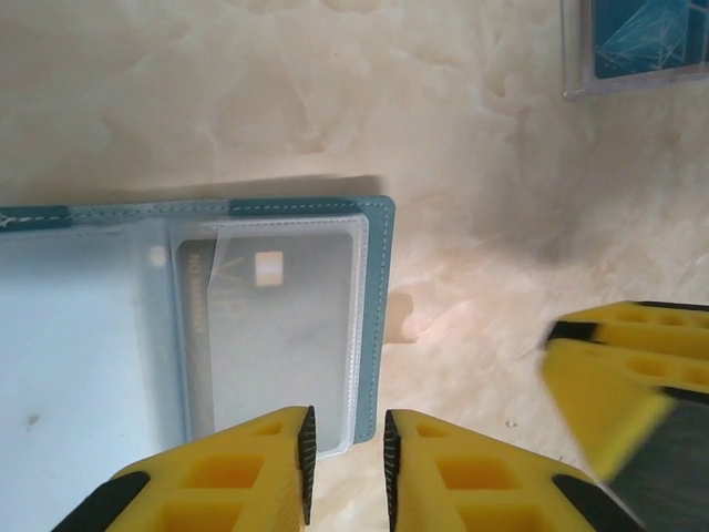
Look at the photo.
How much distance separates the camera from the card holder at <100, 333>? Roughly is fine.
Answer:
12 cm
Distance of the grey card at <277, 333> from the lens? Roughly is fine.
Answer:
14 cm
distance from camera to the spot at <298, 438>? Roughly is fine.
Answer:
8 cm
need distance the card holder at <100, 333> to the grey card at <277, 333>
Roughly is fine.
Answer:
5 cm
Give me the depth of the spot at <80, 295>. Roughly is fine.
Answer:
11 cm
